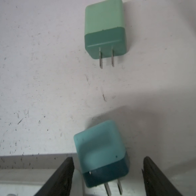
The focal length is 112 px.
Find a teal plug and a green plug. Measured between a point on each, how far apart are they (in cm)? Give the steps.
Teal plug: pixel (100, 156), depth ≈ 10.0 cm
Green plug: pixel (104, 31), depth ≈ 10.7 cm
Difference in the image plane ≈ 10.8 cm
Depth difference = 10.7 - 10.0 = 0.7 cm
Distance = √(difference in the image plane² + depth difference²) = √(10.8² + 0.7²) = 10.8 cm
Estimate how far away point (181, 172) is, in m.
0.103
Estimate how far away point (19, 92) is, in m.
0.158
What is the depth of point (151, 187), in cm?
7.8
